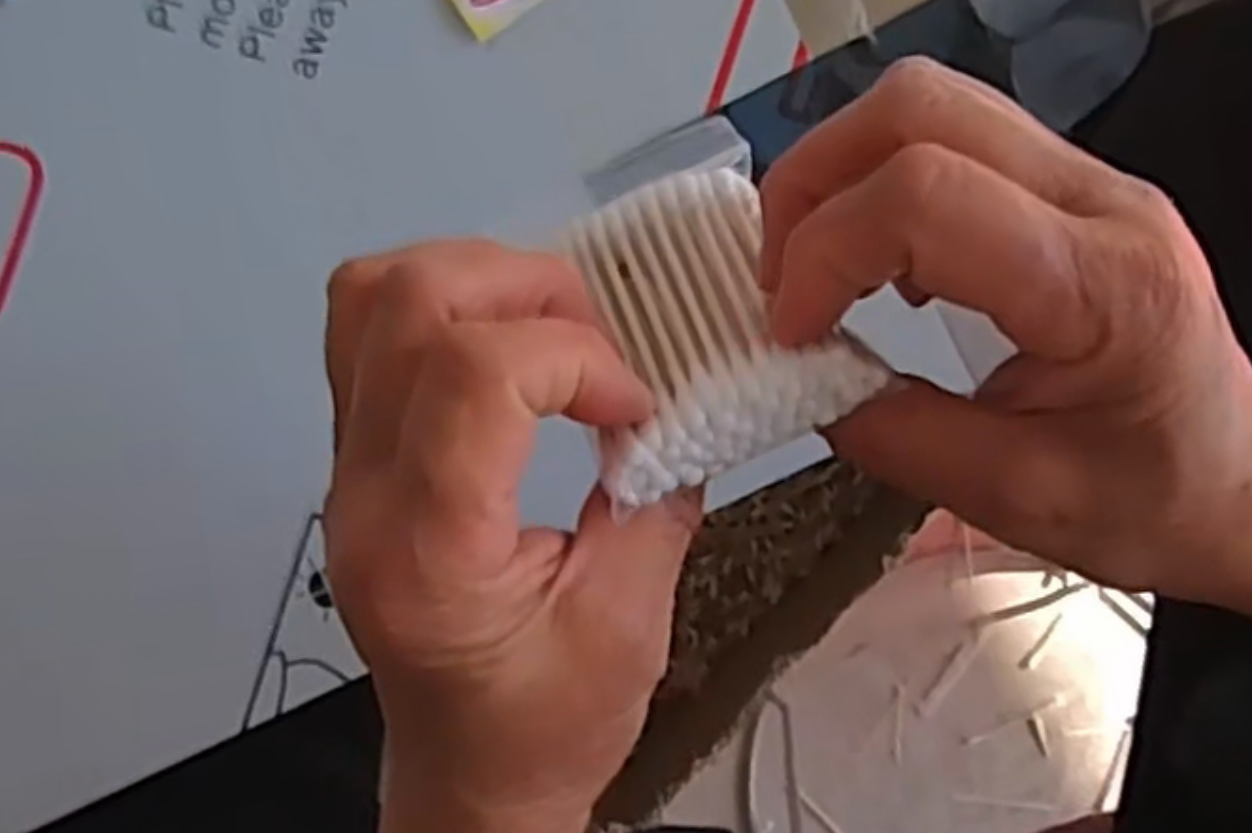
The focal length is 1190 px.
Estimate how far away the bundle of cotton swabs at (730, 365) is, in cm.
25.5
